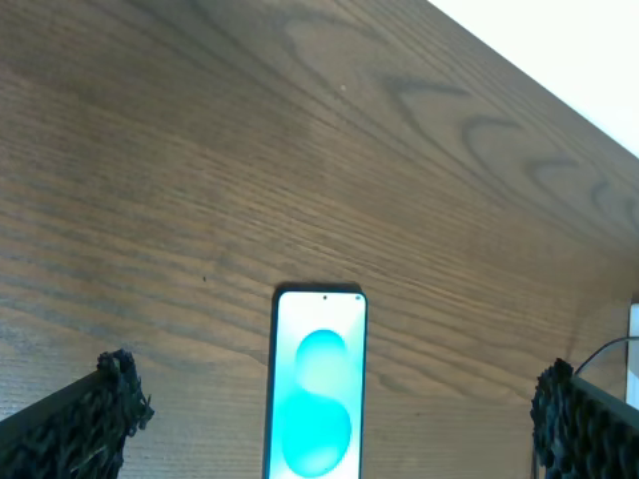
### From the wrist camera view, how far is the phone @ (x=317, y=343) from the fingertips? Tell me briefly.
21.3cm.

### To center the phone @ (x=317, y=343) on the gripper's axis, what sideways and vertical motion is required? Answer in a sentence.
Move 1.4cm left and 12.7cm down.

